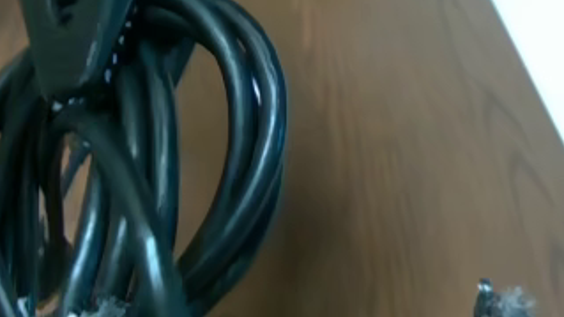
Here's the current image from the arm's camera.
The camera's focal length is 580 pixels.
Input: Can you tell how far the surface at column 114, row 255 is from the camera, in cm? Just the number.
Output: 10.8
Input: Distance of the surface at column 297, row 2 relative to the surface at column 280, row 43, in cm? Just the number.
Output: 7.6
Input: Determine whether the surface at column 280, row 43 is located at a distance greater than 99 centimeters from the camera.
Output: no
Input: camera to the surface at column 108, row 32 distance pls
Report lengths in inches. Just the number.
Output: 4.7
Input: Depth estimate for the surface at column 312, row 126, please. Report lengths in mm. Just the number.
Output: 523
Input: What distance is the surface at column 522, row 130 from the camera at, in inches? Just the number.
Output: 26.3
